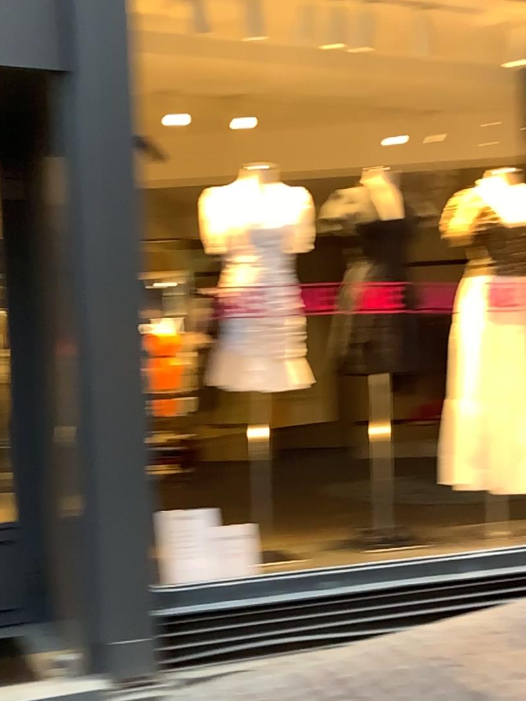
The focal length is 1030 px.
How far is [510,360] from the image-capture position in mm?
4776

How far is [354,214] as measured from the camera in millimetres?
4697

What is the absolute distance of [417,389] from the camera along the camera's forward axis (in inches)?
190

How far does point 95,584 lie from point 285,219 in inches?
67.1

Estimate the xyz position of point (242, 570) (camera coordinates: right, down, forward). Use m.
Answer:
(-0.09, 0.89, 4.14)

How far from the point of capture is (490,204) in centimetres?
487

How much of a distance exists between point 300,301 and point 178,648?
4.90ft

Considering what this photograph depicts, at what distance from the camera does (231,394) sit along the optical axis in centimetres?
438

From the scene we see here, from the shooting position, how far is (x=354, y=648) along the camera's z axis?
4.08 m

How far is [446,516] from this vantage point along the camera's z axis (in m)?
4.75

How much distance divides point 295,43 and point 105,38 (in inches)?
46.6

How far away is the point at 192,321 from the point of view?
172 inches

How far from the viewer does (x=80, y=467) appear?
3.86 m

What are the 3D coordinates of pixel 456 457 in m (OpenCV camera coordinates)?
(0.93, 0.51, 4.91)

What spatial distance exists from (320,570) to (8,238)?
212cm

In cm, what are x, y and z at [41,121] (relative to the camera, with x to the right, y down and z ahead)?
(-87, -90, 415)
